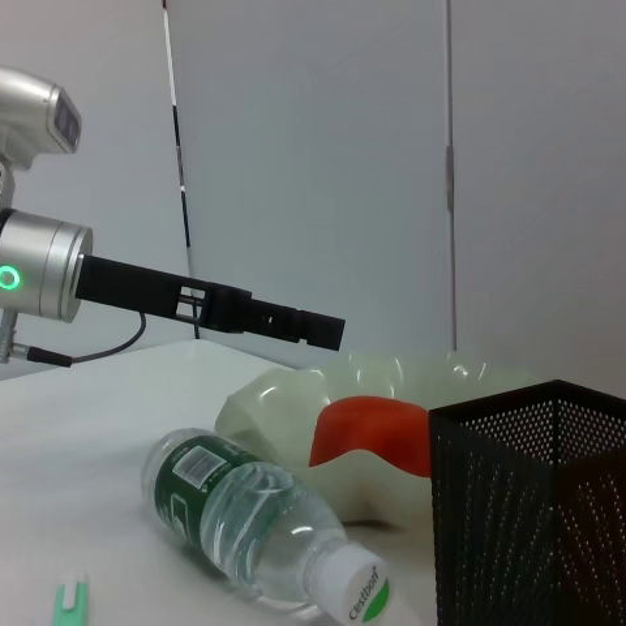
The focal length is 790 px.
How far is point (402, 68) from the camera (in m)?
0.607
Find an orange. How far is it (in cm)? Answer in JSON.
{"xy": [374, 437], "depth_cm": 44.8}
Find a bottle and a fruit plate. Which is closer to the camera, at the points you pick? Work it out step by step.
Bottle: at (244, 515), depth: about 39.3 cm
Fruit plate: at (264, 404), depth: about 57.2 cm
Comparison: 39.3 < 57.2
Closer to the camera: bottle
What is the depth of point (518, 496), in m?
0.292
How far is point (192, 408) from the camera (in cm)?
69.8
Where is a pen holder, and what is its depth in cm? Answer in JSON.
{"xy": [556, 509], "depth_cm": 27.8}
